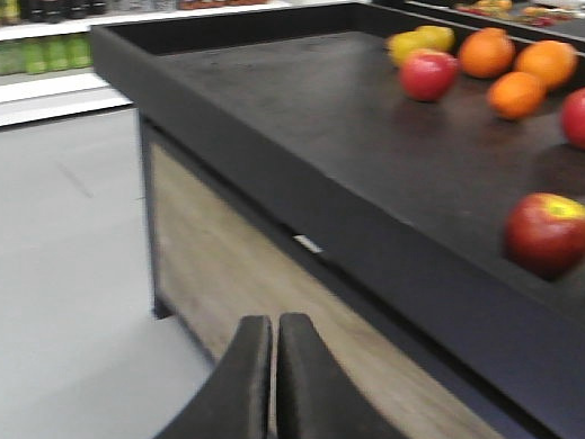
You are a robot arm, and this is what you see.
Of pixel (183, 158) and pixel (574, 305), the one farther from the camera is pixel (183, 158).
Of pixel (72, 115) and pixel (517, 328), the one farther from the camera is pixel (72, 115).
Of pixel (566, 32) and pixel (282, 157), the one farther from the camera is pixel (566, 32).
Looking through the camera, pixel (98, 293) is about 62.3 inches away.
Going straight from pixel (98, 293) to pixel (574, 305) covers 55.4 inches.
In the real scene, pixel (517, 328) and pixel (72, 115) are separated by 108.3 inches, point to point.
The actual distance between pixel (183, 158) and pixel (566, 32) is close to 40.1 inches.
